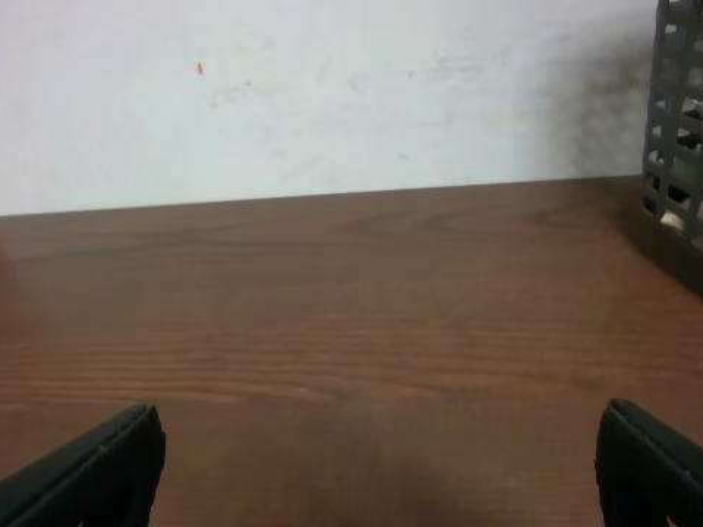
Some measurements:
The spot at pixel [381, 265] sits 46.1 cm from the camera.
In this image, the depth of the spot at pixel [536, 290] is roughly 40.8 cm.
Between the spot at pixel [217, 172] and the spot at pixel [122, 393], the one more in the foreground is the spot at pixel [122, 393].
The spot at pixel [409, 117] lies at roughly 57.1 cm from the camera.
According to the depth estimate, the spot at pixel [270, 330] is 39.0 cm from the camera.
